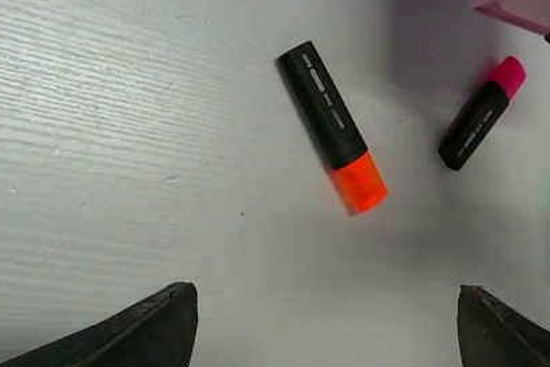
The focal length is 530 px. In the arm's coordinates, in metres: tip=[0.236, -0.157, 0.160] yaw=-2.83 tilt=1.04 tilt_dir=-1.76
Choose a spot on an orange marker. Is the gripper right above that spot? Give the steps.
Orange marker: pixel (333, 146)
Where the gripper would land: (144, 265)
Offset right in the picture ≈ 0.107 m
Offset up in the picture ≈ 0.067 m
Picture right, in the arm's axes = (cos(yaw), sin(yaw)) = (cos(-2.83), sin(-2.83)) = (-0.952, -0.307)
Picture up, in the arm's axes = (-sin(yaw), cos(yaw)) = (0.307, -0.952)
Move = offset right × picture right + offset up × picture up = 0.107 × (-0.952, -0.307) + 0.067 × (0.307, -0.952) = (-0.081, -0.097) m
Goal = tip + move = (0.236, -0.157) + (-0.081, -0.097) = (0.155, -0.254) m
Distance to move = √((-0.081)² + (-0.097)²) = 0.126 m
Lined up (within 0.02 m)? 0.126 ≥ 0.02, so no
